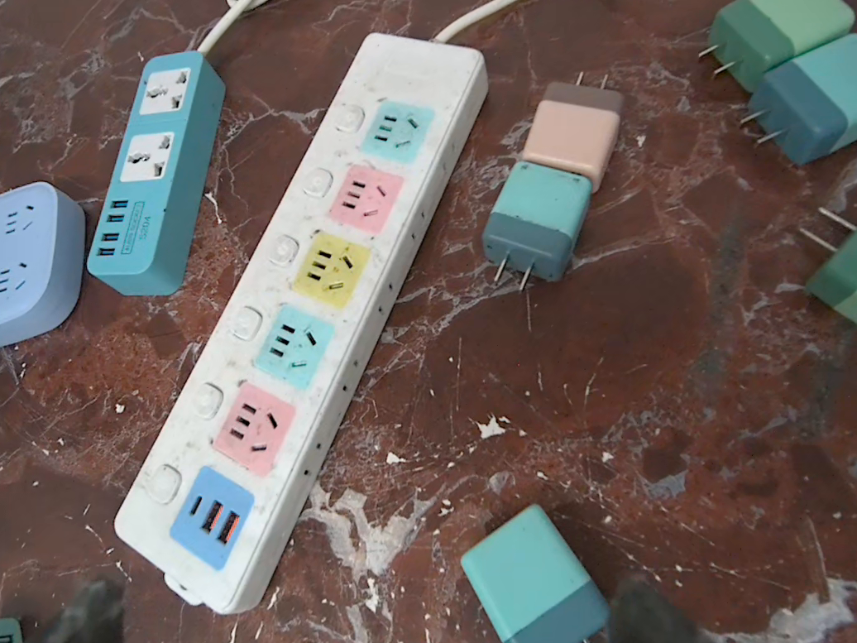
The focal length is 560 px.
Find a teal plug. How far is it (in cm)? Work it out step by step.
Location: (543, 603)
Edges: (498, 638), (590, 577)
Size in pixels = √((590 - 498)² + (638 - 577)²) = 110 px
Physical size ≈ 4.2 cm
Distance = focal length · physical size / size in pixels = 560 · 4.2 / 110 = 21.4 cm
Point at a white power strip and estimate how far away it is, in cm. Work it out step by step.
Location: (218, 493)
Edges: (174, 589), (425, 41)
Size in pixels = √((425 - 174)² + (589 - 41)²) = 603 px
Physical size ≈ 30.2 cm
Distance = focal length · physical size / size in pixels = 560 · 30.2 / 603 = 28.0 cm
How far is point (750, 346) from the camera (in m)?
0.25
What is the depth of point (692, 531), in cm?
23.4
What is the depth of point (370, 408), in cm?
29.3
